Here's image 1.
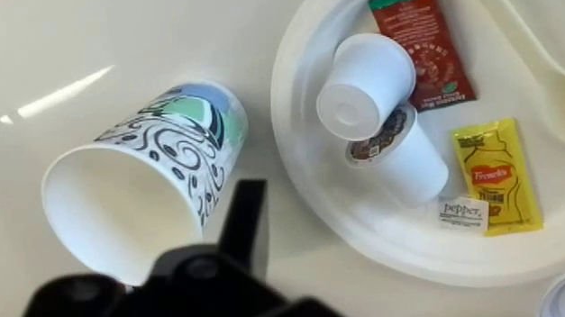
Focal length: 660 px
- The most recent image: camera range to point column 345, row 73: 0.348m.
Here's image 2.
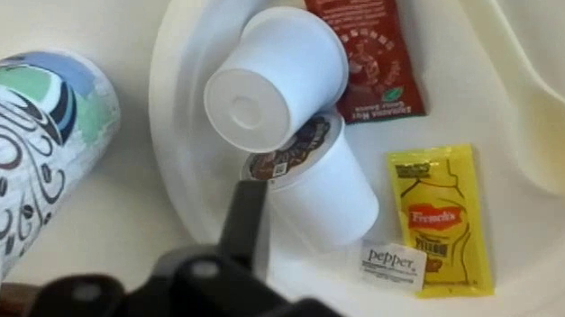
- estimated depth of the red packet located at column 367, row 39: 0.269m.
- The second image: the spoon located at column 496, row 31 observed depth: 0.251m.
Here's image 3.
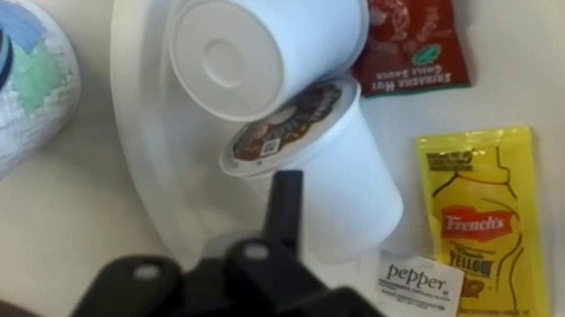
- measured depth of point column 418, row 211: 0.236m.
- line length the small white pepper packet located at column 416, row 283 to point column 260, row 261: 0.140m.
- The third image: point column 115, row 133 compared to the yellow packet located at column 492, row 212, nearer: The yellow packet located at column 492, row 212.
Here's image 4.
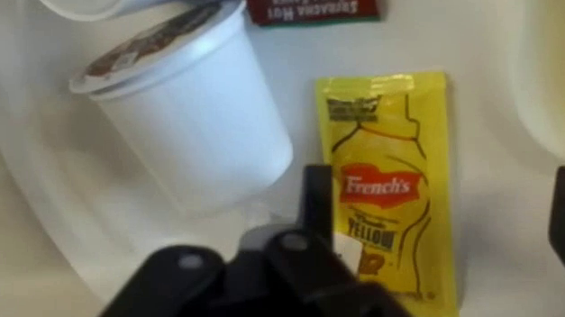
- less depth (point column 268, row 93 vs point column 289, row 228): Point column 289, row 228.
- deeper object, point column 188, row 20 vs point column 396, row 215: Point column 396, row 215.
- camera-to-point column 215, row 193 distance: 0.177m.
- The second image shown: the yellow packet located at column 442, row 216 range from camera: 0.303m.
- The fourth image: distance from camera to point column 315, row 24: 0.186m.
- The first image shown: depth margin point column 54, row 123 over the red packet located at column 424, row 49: 0.117m.
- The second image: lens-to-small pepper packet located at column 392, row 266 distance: 0.321m.
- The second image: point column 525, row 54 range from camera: 0.259m.
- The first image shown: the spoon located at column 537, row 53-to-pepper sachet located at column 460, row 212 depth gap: 0.071m.
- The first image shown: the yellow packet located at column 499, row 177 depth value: 0.395m.
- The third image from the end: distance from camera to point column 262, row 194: 0.146m.
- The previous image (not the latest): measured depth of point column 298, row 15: 0.182m.
